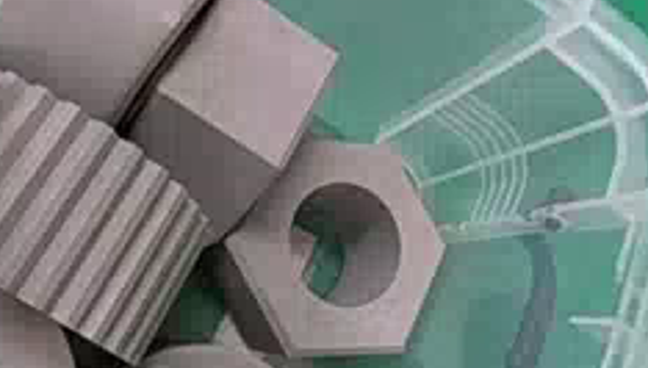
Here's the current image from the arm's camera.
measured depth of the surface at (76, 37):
6.6 inches.
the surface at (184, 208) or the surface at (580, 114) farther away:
The surface at (580, 114).
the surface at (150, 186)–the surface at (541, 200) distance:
5.8 inches.
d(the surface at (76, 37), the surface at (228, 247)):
3.6 inches.
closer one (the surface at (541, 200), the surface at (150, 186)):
The surface at (150, 186).
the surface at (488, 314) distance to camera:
8.8 inches.
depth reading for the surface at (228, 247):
8.6 inches.
